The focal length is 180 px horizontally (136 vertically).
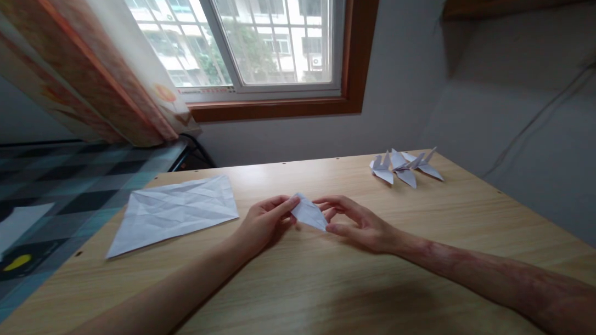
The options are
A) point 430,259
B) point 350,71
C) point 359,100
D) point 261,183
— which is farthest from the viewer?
point 359,100

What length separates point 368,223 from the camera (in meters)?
0.26

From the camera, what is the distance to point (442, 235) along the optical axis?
27.9cm

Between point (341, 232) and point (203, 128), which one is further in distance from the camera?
point (203, 128)

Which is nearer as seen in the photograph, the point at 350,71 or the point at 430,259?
the point at 430,259

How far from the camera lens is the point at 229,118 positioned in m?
1.08

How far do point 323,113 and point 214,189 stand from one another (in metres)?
0.85

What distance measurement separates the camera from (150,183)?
54.2 cm

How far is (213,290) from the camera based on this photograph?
0.878ft

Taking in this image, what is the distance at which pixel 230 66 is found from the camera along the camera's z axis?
0.97m

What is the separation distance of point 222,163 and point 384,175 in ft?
3.50

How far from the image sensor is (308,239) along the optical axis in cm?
32.6

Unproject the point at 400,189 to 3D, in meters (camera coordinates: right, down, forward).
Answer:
(0.264, 0.075, 0.412)

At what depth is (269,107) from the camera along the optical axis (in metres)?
1.06

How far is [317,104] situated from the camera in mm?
1039

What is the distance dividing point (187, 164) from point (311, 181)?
725 mm

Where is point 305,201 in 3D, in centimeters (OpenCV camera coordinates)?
(1.5, 8.0, 30.6)

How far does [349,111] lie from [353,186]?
0.81m

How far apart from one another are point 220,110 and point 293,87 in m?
0.43

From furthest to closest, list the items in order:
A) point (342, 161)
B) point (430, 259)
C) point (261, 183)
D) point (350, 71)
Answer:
point (350, 71) → point (342, 161) → point (261, 183) → point (430, 259)

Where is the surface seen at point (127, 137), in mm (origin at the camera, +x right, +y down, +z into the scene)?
(-685, -160, 861)

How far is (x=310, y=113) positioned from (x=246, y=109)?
0.35 m
